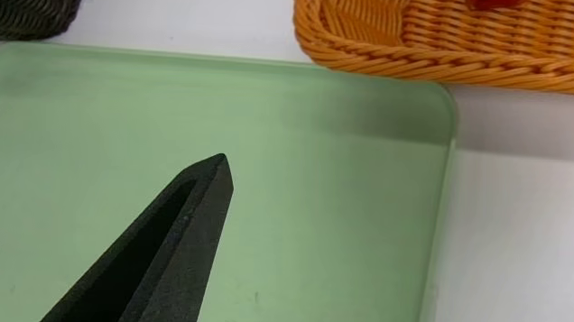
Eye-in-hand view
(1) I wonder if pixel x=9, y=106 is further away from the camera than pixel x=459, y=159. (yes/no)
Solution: yes
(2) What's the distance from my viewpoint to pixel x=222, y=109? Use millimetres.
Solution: approximately 425 mm
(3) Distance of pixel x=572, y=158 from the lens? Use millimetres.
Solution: approximately 321 mm
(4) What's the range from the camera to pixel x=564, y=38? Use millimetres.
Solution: approximately 333 mm
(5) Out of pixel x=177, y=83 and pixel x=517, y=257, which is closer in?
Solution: pixel x=517, y=257
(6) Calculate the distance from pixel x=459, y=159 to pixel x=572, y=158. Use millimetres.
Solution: approximately 67 mm
